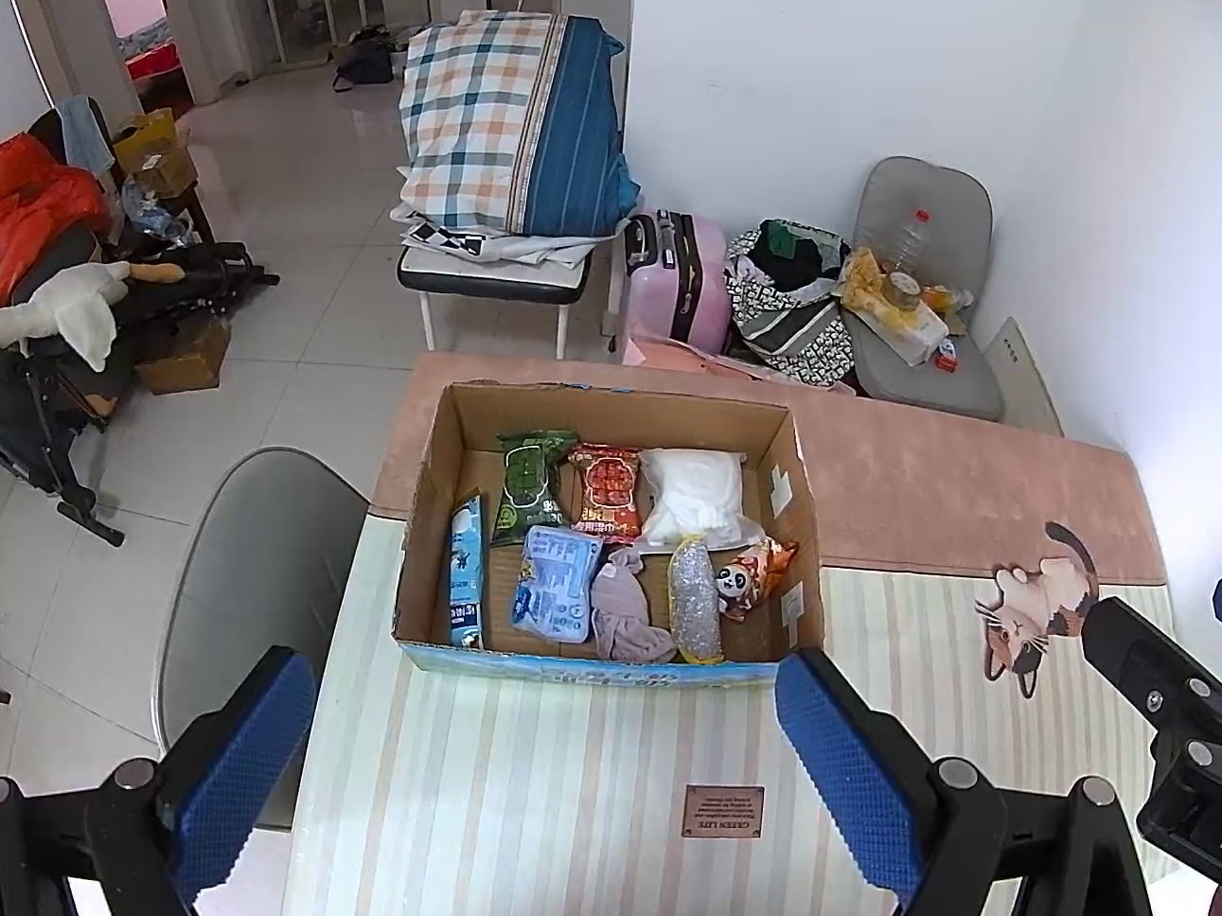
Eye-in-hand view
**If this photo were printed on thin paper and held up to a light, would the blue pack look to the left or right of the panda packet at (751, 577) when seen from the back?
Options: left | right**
right

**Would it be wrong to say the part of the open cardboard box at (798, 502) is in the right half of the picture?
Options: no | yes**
no

